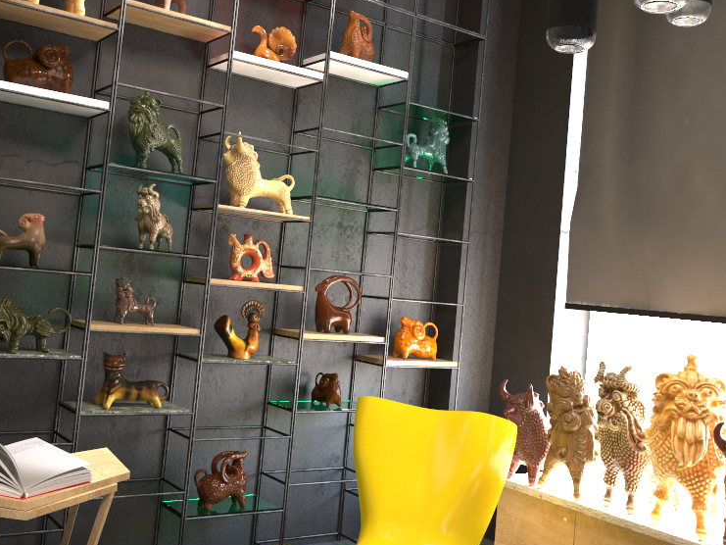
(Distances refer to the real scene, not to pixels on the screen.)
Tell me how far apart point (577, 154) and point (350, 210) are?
126 cm

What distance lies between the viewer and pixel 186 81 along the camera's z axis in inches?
157

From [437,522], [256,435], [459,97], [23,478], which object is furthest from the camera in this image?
[459,97]

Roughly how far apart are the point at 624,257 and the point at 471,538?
1.67 m

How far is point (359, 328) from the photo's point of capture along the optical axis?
4.59 meters

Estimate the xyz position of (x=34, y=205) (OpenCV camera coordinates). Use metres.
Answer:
(-1.37, -0.28, 3.64)

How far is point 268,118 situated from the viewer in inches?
167

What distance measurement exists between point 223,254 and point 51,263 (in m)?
0.79

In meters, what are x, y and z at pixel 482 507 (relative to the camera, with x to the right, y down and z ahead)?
(0.44, 0.87, 3.24)

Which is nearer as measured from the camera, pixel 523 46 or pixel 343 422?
pixel 343 422

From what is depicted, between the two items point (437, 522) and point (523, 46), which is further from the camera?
point (523, 46)

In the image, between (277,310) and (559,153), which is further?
(559,153)

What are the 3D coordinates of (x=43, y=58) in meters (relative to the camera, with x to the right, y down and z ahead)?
(-1.27, -0.85, 3.43)

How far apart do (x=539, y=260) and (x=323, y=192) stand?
1.23m

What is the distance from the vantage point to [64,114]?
3693mm

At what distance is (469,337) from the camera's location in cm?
480

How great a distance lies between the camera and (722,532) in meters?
3.24

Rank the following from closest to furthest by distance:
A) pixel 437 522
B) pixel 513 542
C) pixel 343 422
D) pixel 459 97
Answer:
pixel 437 522
pixel 513 542
pixel 343 422
pixel 459 97

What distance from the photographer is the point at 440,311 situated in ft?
15.9

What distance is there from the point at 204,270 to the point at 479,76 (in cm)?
189

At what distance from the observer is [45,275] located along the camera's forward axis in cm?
368

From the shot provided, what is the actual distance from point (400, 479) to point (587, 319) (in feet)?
5.97

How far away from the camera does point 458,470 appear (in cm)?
323
